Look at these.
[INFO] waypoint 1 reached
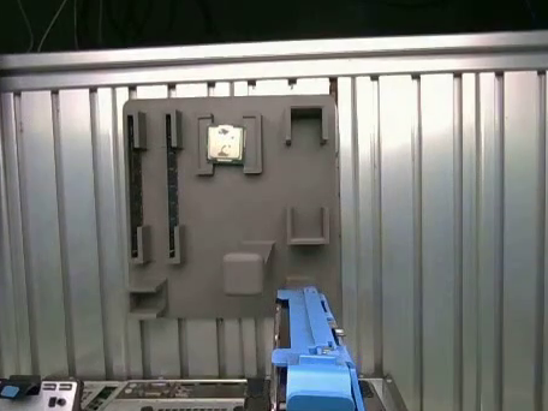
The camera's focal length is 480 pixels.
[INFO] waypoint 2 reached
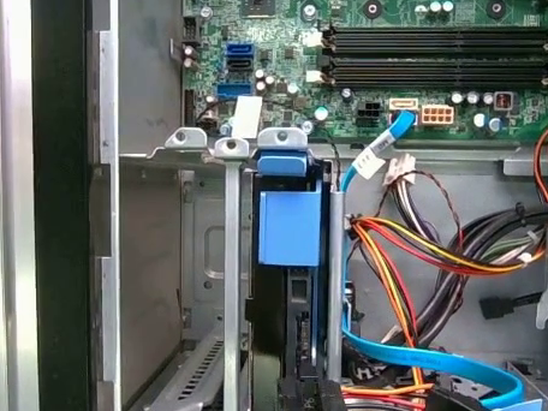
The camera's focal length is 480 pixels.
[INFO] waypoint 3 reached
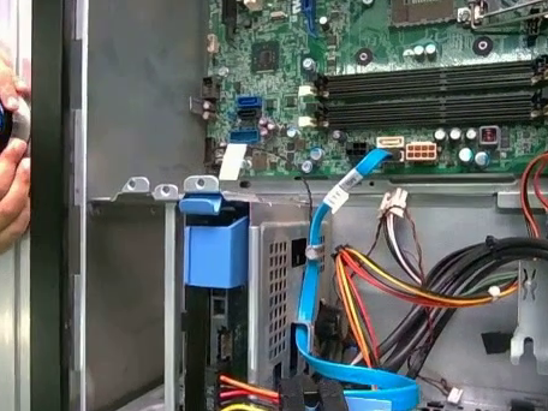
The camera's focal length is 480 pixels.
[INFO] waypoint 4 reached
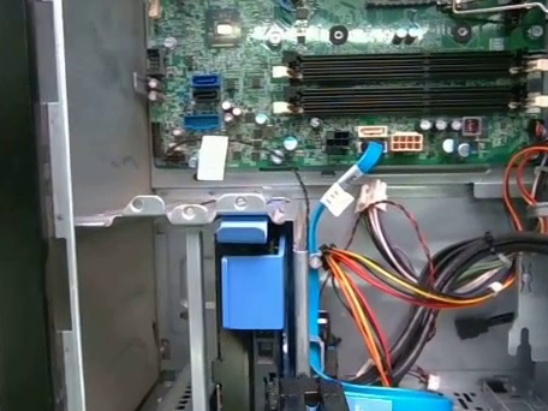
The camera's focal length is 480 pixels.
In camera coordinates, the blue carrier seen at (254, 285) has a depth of 167 millimetres.
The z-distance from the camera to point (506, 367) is 318 millimetres.
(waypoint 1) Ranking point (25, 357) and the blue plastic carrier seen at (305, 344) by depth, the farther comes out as point (25, 357).
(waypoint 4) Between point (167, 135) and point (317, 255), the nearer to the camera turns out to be point (317, 255).
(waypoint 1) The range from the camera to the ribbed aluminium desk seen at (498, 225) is 460 millimetres.
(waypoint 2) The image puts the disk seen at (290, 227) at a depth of 169 millimetres.
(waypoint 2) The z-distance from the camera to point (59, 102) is 158 millimetres.
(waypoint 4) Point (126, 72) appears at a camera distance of 277 millimetres.
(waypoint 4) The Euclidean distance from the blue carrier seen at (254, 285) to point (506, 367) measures 240 millimetres.
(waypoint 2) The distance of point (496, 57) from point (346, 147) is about 106 millimetres.
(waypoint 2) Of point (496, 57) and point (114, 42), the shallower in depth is point (114, 42).
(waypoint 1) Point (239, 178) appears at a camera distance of 464 millimetres.
